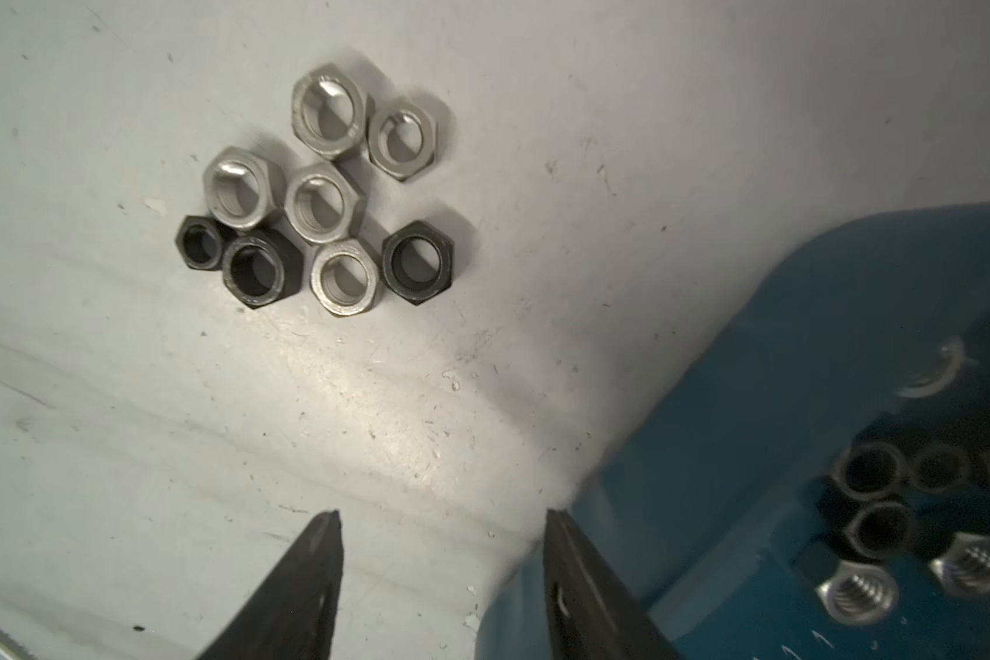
Is the gripper's aim off the black nut at (x=416, y=290) by no more than 0.05 metres? Yes or no? Yes
Is the gripper's aim off the small silver nut at (x=245, y=181) by no more than 0.044 metres? Yes or no? No
how far is the small silver nut at (x=245, y=181) in front of gripper along the direction its pointing
I need it in m. Leave out the unit. 0.079
